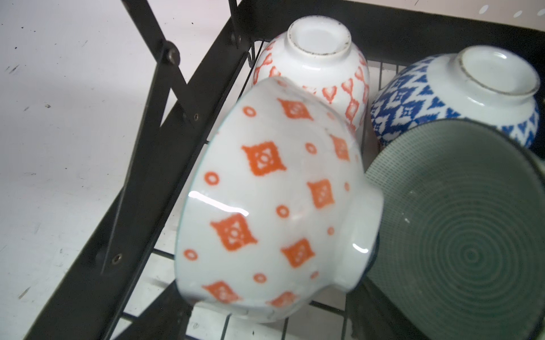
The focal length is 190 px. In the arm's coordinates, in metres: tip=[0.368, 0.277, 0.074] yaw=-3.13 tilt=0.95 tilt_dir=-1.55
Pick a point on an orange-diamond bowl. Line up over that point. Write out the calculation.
Orange-diamond bowl: pixel (266, 206)
Where the gripper would land: (272, 276)
Offset right in the image ~ -0.002 m
Offset up in the image ~ 0.018 m
Image right, in the arm's axes = (cos(yaw), sin(yaw)) = (cos(-3.13), sin(-3.13)) = (-1.000, -0.012)
Image up, in the arm's axes = (-sin(yaw), cos(yaw)) = (0.012, -1.000)
Move = offset right * image right + offset up * image up = -0.002 * (-1.000, -0.012) + 0.018 * (0.012, -1.000) = (0.002, -0.018) m
Target = tip + move = (0.368, 0.277) + (0.002, -0.018) = (0.370, 0.259) m
Distance to move = sqrt(0.002**2 + (-0.018)**2) = 0.018 m
Lined up before moving (within 0.02 m)? 0.018 < 0.02, so yes
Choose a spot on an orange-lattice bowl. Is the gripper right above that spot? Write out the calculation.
Orange-lattice bowl: pixel (318, 58)
Where the gripper would land: (272, 276)
Offset right in the image ~ 0.033 m
Offset up in the image ~ 0.130 m
Image right, in the arm's axes = (cos(yaw), sin(yaw)) = (cos(-3.13), sin(-3.13)) = (-1.000, -0.012)
Image up, in the arm's axes = (-sin(yaw), cos(yaw)) = (0.012, -1.000)
Move = offset right * image right + offset up * image up = 0.033 * (-1.000, -0.012) + 0.130 * (0.012, -1.000) = (-0.031, -0.130) m
Target = tip + move = (0.368, 0.277) + (-0.031, -0.130) = (0.337, 0.147) m
Distance to move = sqrt((-0.031)**2 + (-0.130)**2) = 0.134 m
Lined up (within 0.02 m)? 0.134 >= 0.02, so no
